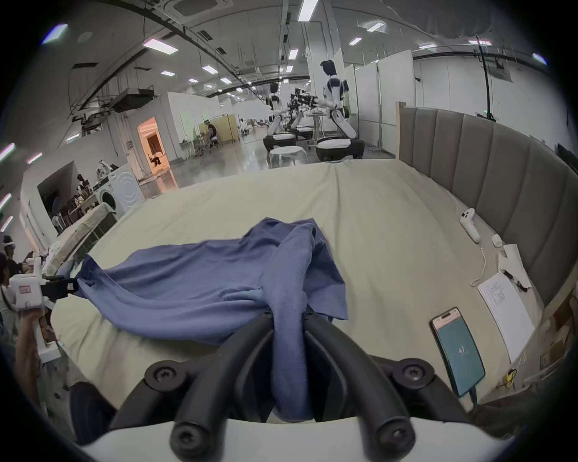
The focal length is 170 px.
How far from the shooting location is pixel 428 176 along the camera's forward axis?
647mm

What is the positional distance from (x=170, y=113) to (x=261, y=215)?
25.133 ft

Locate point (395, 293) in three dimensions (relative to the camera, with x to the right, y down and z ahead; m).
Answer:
(0.197, 0.115, 0.268)

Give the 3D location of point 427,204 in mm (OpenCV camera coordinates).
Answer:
(482, -92, 469)

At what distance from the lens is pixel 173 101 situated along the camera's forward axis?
14.933 feet

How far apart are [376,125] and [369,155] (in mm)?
826

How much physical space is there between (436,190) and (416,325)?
615mm

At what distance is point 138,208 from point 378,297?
140.2cm

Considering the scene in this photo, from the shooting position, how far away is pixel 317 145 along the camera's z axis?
2310 millimetres

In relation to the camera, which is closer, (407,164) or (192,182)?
(407,164)

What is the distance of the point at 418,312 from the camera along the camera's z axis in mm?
225

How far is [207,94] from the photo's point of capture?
17.858ft

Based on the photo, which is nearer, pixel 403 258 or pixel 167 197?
pixel 403 258

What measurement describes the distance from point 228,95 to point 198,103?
57.74 inches

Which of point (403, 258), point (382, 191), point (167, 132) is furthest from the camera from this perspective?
point (167, 132)

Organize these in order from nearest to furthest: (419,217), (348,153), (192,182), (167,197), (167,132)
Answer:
1. (419,217)
2. (167,197)
3. (348,153)
4. (192,182)
5. (167,132)

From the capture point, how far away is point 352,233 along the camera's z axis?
41.7 centimetres

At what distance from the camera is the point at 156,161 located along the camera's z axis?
19.500 feet

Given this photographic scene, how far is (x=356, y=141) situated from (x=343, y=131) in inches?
9.40

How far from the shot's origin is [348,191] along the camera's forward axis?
0.607 meters

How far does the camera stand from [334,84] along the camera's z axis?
5.359ft

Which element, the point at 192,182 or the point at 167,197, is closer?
the point at 167,197

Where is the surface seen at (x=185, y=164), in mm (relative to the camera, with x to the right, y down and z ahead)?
(-3612, -2330, 5080)
